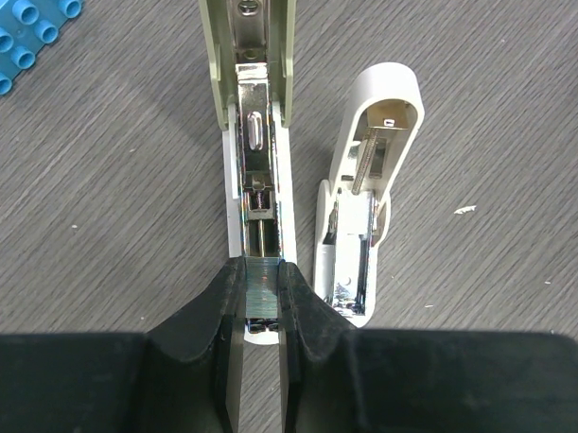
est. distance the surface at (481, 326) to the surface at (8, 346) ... 8.1 in.
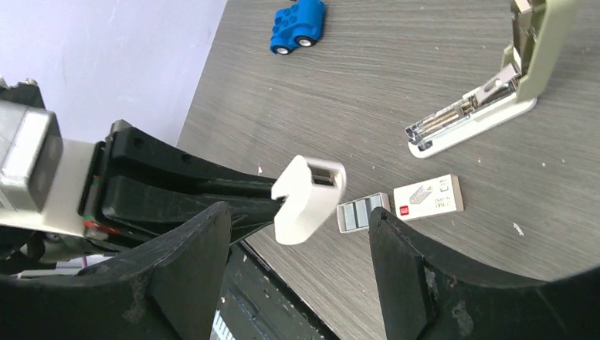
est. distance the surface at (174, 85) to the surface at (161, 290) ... 29.7 in.
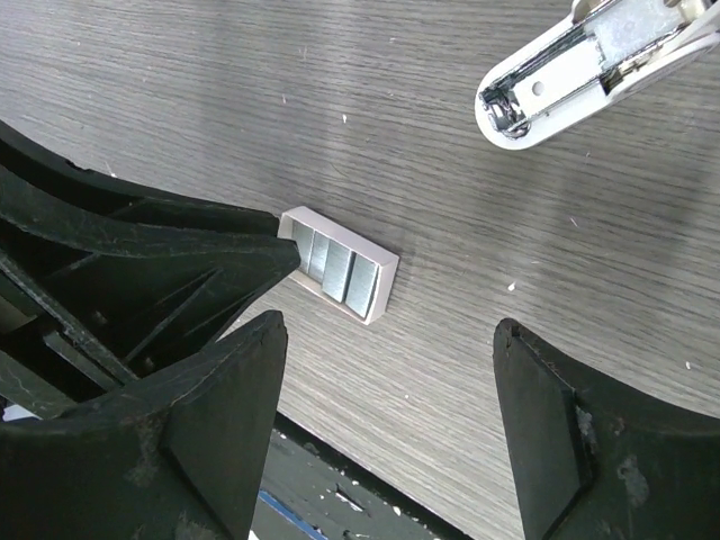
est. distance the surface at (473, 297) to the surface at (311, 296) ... 3.5 in.
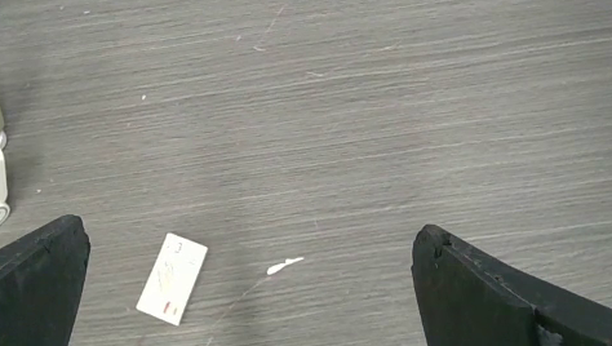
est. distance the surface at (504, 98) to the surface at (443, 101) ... 1.8 in.
